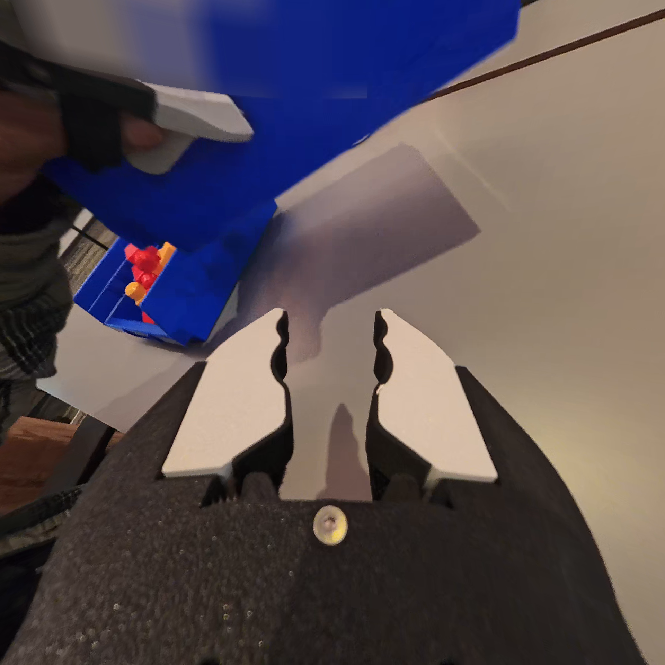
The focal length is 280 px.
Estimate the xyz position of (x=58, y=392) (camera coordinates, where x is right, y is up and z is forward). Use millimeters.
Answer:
(-510, -113, 520)

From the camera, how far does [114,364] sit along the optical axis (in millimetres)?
476

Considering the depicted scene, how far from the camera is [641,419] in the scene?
16.7 centimetres

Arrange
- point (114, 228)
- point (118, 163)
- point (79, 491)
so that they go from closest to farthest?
point (118, 163), point (114, 228), point (79, 491)

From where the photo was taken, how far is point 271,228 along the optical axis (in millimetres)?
459

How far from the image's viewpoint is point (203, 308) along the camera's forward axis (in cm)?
38.1

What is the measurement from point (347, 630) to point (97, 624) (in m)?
0.034

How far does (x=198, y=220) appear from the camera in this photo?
8.33 inches

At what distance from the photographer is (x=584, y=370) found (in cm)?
19.0

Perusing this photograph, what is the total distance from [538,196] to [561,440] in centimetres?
22.4

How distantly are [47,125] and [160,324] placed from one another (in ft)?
0.775

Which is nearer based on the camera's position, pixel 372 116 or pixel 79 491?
pixel 372 116

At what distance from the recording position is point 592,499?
16.0 centimetres

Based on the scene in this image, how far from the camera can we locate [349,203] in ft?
1.298

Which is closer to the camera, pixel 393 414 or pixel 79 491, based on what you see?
pixel 393 414

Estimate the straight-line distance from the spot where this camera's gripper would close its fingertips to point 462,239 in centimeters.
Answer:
21.0

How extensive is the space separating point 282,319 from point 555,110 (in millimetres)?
407

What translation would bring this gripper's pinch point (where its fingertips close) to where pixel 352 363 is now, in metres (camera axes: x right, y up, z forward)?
(0.019, -0.039, 0.130)

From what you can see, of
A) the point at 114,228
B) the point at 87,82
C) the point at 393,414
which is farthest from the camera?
the point at 114,228

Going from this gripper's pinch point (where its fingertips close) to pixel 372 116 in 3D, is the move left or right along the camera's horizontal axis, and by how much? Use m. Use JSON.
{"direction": "right", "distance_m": 0.025}

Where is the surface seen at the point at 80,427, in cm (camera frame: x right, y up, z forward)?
(-46.2, -17.5, 51.2)

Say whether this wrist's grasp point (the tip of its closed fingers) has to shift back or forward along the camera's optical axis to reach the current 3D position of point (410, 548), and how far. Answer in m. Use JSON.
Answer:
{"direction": "back", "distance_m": 0.097}

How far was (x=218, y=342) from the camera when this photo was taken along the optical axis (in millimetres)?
381

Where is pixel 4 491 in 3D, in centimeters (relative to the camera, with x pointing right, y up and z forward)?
(-74.4, -36.1, 63.3)

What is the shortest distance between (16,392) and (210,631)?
0.339 meters

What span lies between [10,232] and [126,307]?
328 millimetres

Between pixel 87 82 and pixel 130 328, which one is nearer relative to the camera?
pixel 87 82
